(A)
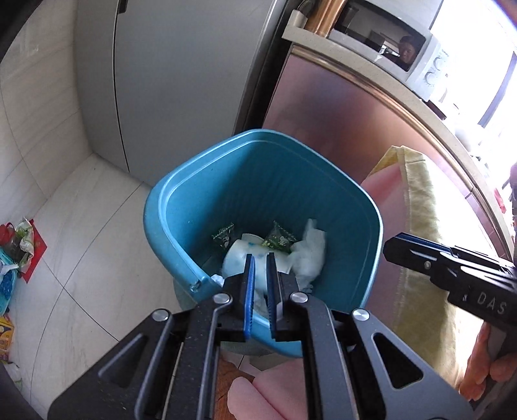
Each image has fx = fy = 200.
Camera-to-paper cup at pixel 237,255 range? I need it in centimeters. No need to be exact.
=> 24 cm
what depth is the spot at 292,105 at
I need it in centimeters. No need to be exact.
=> 47 cm
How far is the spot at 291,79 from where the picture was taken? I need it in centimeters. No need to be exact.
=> 42 cm
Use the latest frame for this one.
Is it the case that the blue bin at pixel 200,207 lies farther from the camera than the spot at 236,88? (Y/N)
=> N
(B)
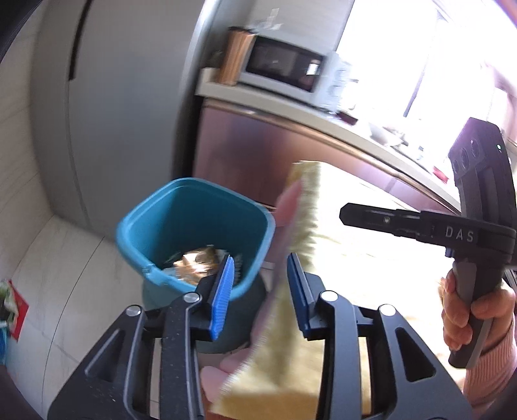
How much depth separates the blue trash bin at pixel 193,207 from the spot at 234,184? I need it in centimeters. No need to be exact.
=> 34 cm
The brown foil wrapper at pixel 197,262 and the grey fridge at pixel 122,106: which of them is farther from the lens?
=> The grey fridge
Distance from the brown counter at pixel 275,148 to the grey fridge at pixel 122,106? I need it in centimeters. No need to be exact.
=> 50 cm
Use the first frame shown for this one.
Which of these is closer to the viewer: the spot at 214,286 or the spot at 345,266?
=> The spot at 214,286
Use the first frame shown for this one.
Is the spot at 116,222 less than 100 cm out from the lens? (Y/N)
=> Y
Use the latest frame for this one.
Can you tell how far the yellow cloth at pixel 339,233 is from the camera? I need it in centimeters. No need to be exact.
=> 25 cm
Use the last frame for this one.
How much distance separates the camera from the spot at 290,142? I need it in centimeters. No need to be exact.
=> 58 cm
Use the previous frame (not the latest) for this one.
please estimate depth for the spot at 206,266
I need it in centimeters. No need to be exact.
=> 29 cm
